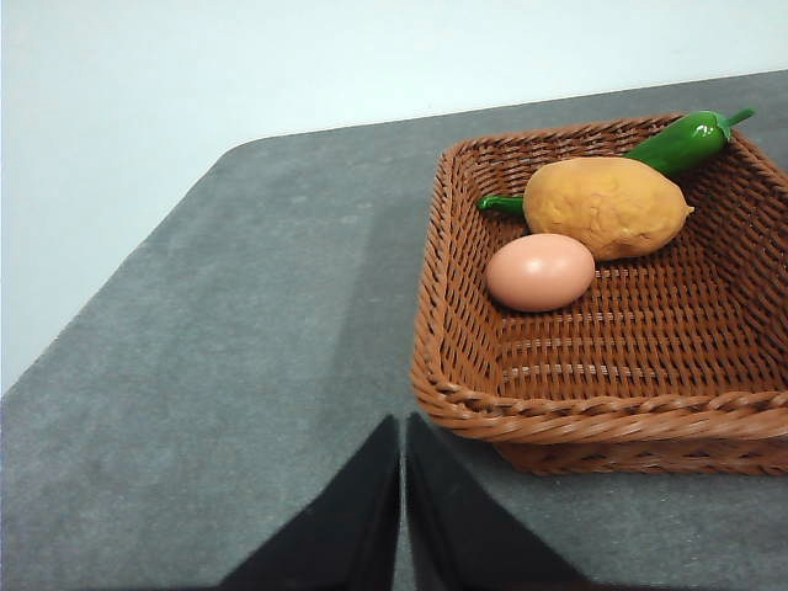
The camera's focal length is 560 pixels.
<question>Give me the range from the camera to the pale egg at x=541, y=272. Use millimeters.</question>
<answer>It's roughly 298 millimeters from the lens.</answer>
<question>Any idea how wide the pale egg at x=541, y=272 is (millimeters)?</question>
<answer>58 millimeters wide.</answer>
